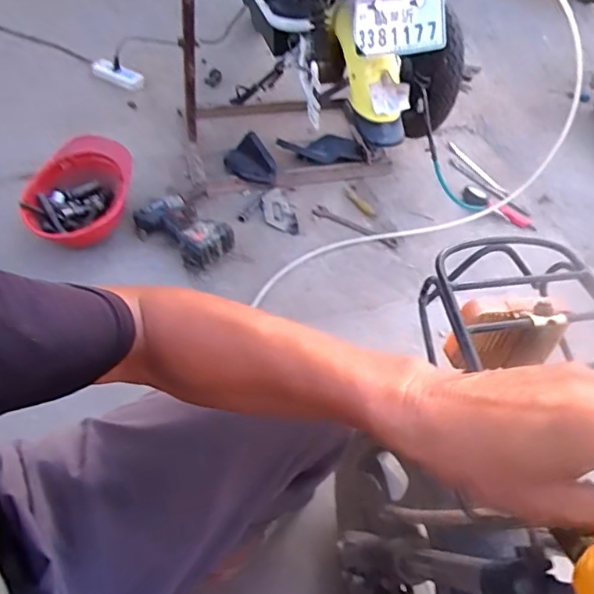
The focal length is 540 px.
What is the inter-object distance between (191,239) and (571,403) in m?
1.074

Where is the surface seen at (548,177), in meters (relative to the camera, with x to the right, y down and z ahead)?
(0.738, -0.350, 1.585)

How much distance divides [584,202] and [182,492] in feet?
4.766

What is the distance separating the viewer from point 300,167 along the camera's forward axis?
156.7 cm

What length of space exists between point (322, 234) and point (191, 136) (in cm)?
50.0

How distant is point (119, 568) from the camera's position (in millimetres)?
513

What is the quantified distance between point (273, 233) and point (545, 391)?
117.3 cm

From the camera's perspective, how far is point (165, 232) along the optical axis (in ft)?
4.379

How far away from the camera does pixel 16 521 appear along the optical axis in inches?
18.49

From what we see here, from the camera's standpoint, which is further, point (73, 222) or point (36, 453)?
point (73, 222)

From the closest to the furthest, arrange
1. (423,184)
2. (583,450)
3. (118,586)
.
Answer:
(583,450) < (118,586) < (423,184)

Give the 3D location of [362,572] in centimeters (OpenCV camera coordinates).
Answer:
(7.8, 33.0, 64.7)

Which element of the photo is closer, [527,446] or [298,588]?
[527,446]

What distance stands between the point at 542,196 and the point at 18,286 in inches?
61.07

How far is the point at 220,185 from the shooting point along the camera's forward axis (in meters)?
1.456

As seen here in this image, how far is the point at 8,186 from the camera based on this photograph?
1477 millimetres

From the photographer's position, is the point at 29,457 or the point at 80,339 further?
the point at 29,457

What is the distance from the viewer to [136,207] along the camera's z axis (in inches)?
54.23

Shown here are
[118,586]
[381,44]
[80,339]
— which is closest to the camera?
[80,339]

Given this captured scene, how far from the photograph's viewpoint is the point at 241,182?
1.479 meters

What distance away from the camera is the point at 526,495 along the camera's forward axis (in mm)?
267

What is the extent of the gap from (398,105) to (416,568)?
87.4 centimetres

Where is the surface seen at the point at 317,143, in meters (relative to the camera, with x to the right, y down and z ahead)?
(0.063, -0.471, 1.654)
